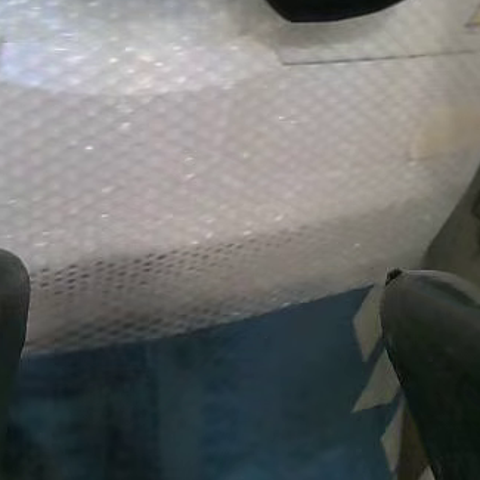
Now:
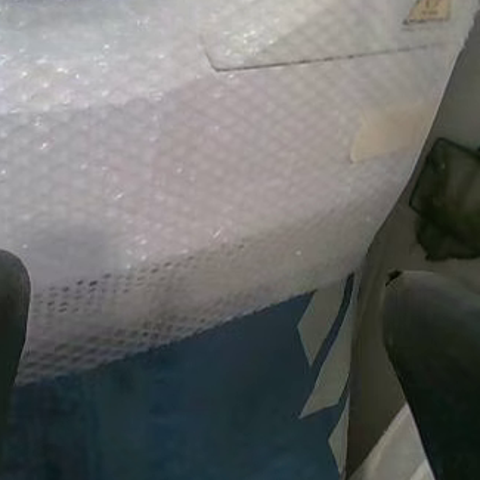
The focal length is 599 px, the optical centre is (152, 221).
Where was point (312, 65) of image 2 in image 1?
[374, 63]
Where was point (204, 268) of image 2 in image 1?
[265, 252]
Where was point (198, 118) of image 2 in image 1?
[265, 108]
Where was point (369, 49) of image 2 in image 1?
[431, 50]
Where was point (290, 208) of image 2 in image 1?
[349, 201]
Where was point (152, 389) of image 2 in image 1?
[211, 366]
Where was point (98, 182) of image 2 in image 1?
[171, 162]
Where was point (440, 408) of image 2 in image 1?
on the gripper
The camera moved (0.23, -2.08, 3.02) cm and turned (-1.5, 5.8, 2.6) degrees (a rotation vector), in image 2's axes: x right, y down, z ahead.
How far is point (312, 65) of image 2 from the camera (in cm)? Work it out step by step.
In image 1: (374, 63)
Lens distortion: small
Corrected for the turn = (374, 63) rotated by (1.5, -5.8, -2.6) degrees = (301, 43)
Parallax in y = 43 - 65 = -22 px
Pixels from centre = 43 - 221 = -178 px
Depth = (focal length * move down - pixels from centre * move ahead) / parallax = (599 * (-2.08) - (-178) * 3.02) / (-22) = (-1245.92 - (-537.56)) / (-22) = -708.36 / (-22) = 32.2 cm
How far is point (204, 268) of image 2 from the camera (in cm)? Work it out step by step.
In image 1: (265, 252)
Lens distortion: small
Corrected for the turn = (265, 252) rotated by (1.5, -5.8, -2.6) degrees = (204, 232)
Parallax in y = 232 - 268 = -36 px
Pixels from centre = 232 - 221 = 11 px
Depth = (focal length * move down - pixels from centre * move ahead) / parallax = (599 * (-2.08) - 11 * 3.02) / (-36) = (-1245.92 - 33.22) / (-36) = -1279.14 / (-36) = 35.5 cm
